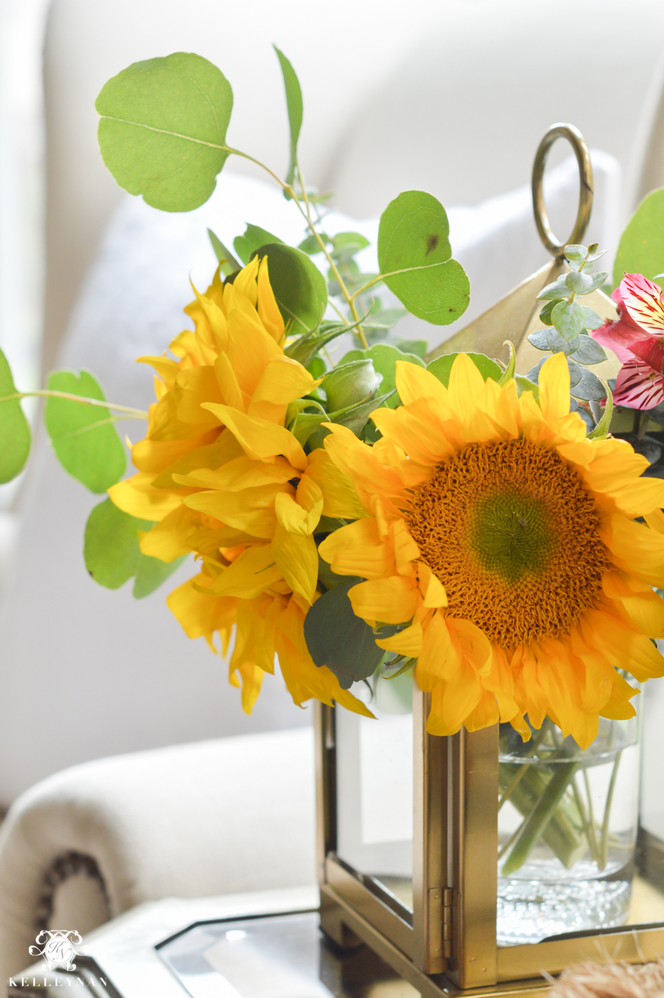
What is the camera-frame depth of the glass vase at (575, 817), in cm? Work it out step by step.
Opposite edges: (545, 720), (544, 938)
Actual size across the view ≈ 7.8 cm
Apparent size = sqrt((545 - 544)^2 + (938 - 720)^2) = 218 px
Focal length ≈ 2450 px
Distance from the camera = focal length * actual size / apparent size = 2450 * 7.8 / 218 = 87.7 cm
